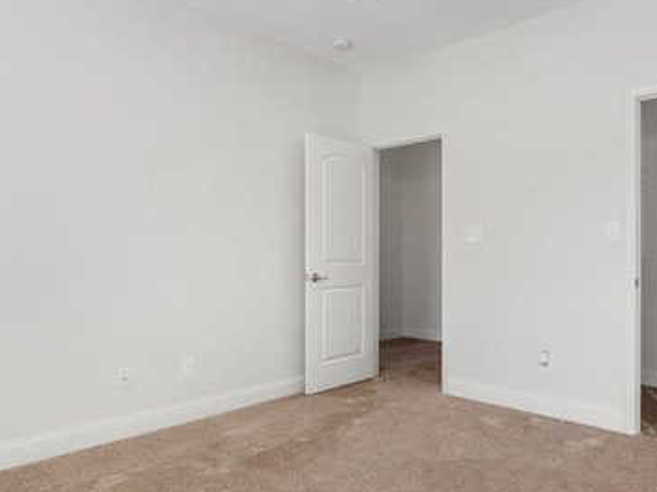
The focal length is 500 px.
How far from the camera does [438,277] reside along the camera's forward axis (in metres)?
6.31

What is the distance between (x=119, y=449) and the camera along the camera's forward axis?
2.83m

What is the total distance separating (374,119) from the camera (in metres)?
4.36

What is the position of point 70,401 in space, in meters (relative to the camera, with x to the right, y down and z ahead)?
(-1.39, 0.86, 2.84)

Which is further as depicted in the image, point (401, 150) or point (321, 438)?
point (401, 150)

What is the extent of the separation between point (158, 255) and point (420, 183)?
4.18 metres

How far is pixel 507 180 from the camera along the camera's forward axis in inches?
135

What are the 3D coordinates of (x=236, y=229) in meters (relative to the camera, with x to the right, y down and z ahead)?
(-0.62, -0.10, 3.61)

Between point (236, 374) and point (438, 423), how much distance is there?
4.72ft

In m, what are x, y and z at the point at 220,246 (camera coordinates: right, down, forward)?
(-0.72, 0.01, 3.51)

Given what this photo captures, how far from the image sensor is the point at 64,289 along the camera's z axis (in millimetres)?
2851

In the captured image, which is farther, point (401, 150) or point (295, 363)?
point (401, 150)

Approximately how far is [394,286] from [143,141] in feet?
13.5

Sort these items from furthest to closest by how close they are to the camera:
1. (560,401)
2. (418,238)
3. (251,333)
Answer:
(418,238) → (251,333) → (560,401)

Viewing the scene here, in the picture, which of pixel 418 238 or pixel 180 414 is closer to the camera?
pixel 180 414

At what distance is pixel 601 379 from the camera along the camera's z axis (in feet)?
9.51

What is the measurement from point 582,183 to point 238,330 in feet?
8.22

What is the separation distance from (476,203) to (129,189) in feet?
7.60

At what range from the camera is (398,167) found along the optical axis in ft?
22.0

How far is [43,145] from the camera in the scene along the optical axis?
2820 mm

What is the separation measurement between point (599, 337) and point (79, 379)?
306cm

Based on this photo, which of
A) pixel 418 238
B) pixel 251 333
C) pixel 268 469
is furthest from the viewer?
pixel 418 238

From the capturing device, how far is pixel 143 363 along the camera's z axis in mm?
3111
